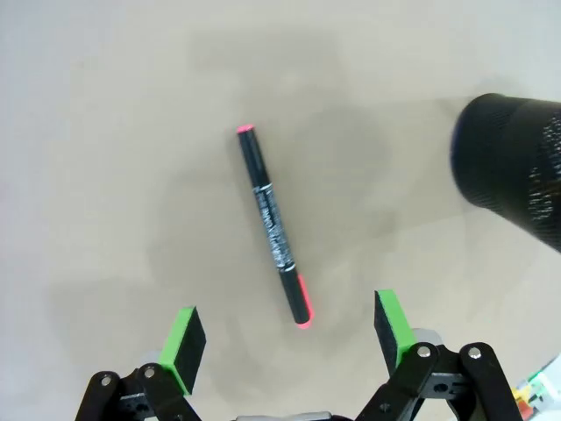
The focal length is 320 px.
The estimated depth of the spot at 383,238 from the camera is 0.201 m.
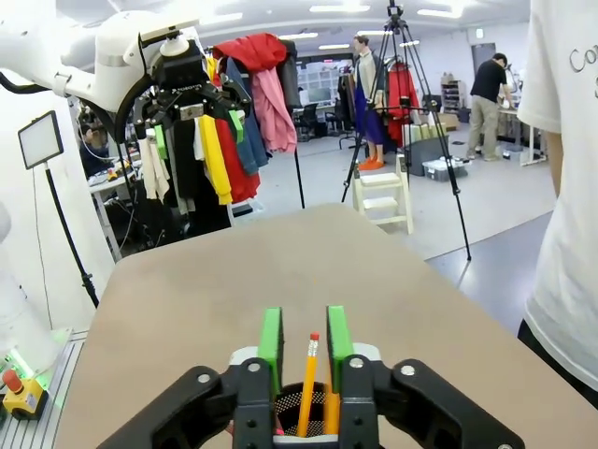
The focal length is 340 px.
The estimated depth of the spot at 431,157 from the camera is 4.034 m.
